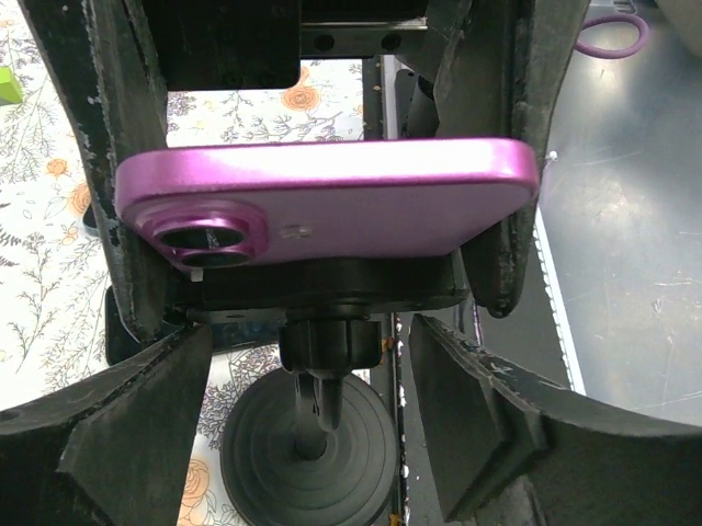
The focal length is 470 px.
### Along the viewing direction, how far away is point <111, 230>?
8.5 centimeters

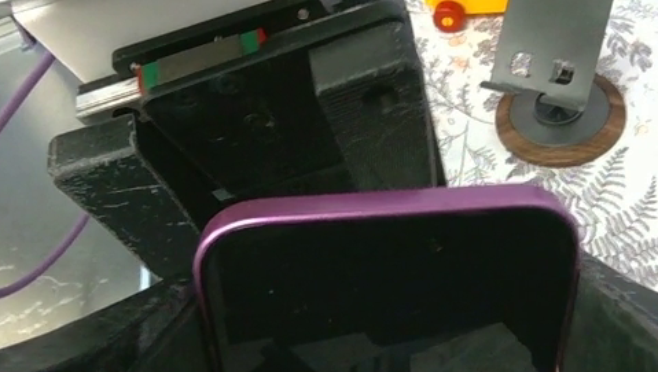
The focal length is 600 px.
### Along the viewing direction, how far away is point <432, 17>?
53.7 centimeters

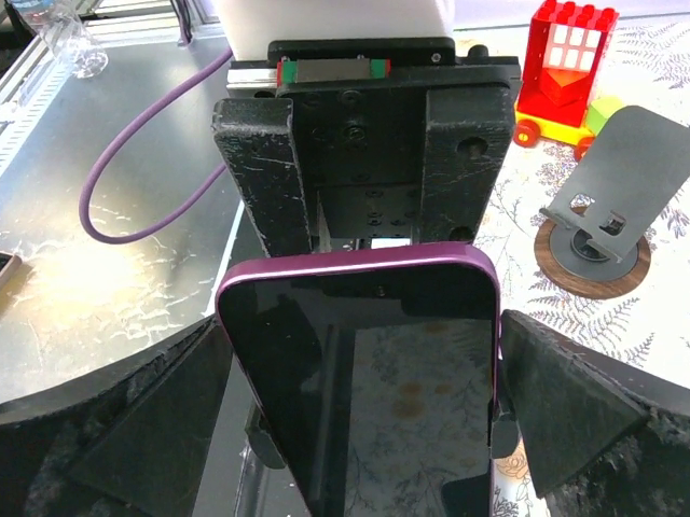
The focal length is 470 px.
### Along the viewing direction, how far away is point <637, 352>?
34.2 centimeters

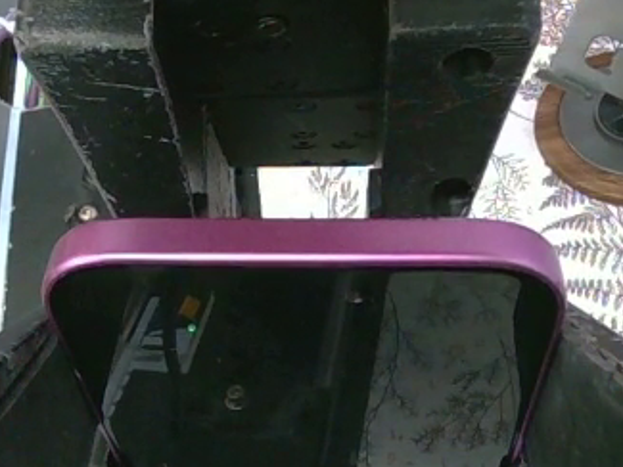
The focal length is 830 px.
### Along the viewing direction, how far away is point <324, 341>?
11.6 centimeters

